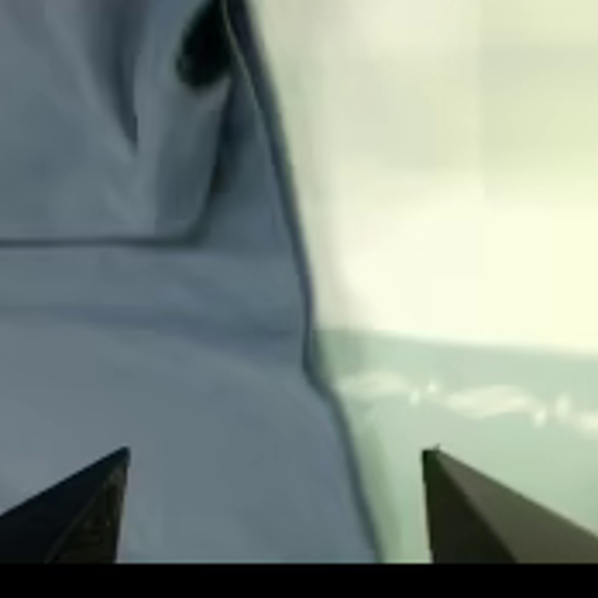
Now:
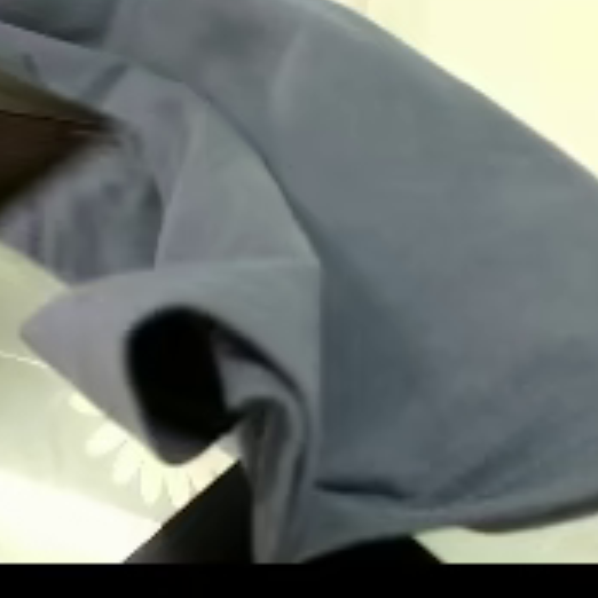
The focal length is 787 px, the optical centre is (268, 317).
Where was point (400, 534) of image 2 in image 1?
on the gripper
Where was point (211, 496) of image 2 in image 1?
on the gripper
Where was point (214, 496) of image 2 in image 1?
on the gripper
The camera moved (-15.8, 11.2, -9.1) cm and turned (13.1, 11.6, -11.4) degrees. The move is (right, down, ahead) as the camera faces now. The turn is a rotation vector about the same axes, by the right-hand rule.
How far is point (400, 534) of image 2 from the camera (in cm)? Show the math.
In image 1: it moves with the camera, so can't triangulate
Depth ≈ 14.3 cm
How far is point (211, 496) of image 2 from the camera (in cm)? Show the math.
In image 1: it moves with the camera, so can't triangulate
Depth ≈ 16.0 cm
